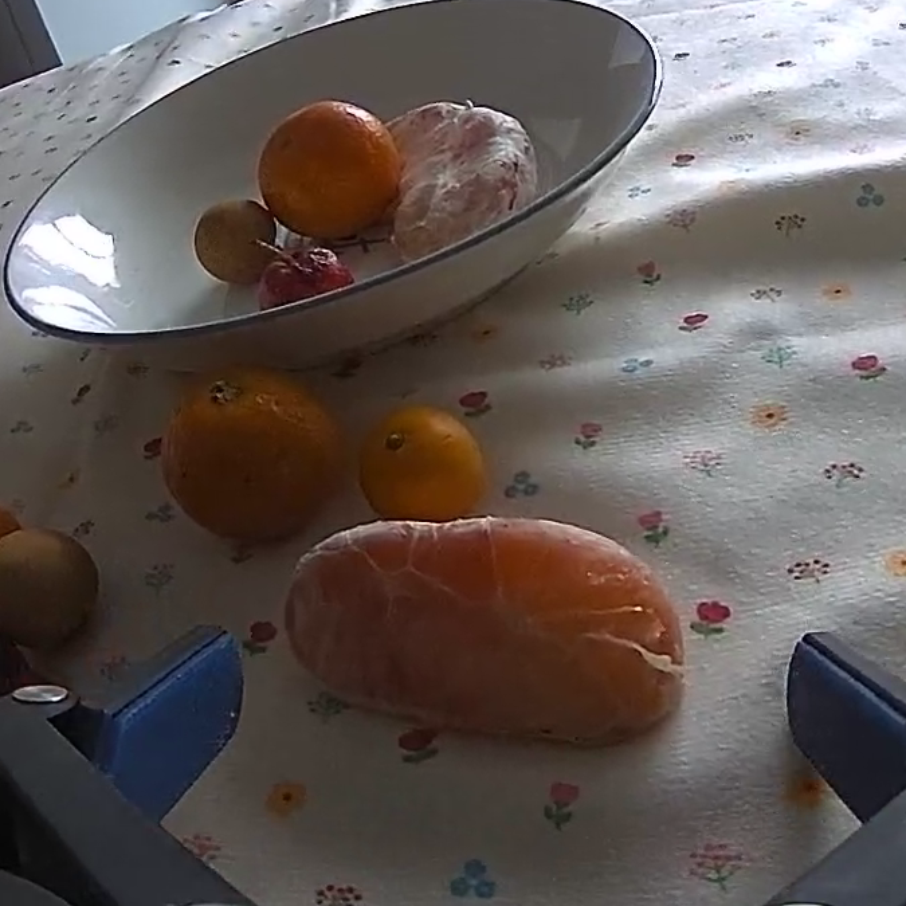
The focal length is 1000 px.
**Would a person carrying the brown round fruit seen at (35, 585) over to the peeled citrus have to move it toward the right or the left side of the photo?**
right

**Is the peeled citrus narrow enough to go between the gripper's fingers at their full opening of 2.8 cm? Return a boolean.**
False

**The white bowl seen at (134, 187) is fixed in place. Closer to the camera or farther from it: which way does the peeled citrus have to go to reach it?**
farther

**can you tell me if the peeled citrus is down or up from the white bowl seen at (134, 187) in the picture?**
down

